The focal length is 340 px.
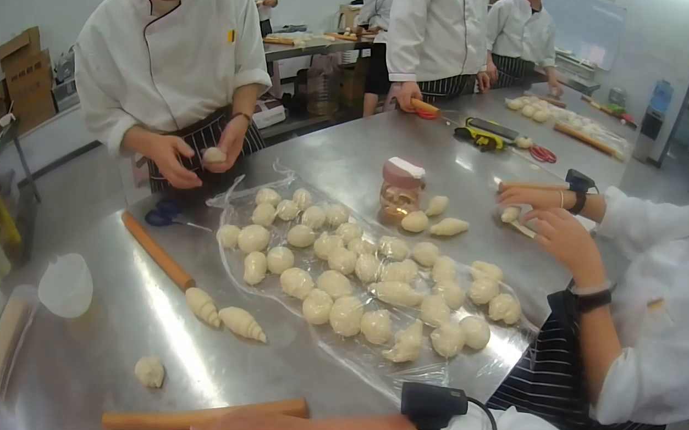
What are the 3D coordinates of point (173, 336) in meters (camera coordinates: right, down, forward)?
(-0.264, 0.176, 0.437)

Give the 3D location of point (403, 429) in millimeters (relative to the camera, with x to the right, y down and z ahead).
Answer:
(57, 225, 298)

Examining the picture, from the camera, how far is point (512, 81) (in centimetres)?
180.0

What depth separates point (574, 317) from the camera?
1.349 feet

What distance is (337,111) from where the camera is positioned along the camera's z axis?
8.429 feet

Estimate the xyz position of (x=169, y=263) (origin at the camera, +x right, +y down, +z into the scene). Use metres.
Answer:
(-0.316, 0.081, 0.542)

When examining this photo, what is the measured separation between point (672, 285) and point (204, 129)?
97.5cm

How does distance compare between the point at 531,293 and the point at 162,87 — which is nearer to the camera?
the point at 531,293

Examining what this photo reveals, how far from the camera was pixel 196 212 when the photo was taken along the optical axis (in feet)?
2.243

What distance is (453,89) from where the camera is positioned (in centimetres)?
125.2

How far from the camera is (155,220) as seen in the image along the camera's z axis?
0.642m

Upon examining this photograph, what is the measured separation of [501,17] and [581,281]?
69.10 inches

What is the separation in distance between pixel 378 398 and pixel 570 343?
16.59 inches

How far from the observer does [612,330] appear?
1.183 ft

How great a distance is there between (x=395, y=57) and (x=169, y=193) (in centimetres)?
86.3

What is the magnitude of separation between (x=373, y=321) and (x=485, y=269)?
0.228 metres

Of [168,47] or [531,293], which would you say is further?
[168,47]

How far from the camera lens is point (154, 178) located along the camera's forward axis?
77.3cm

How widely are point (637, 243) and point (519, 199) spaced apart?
30.9 cm

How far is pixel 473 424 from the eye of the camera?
0.933 feet
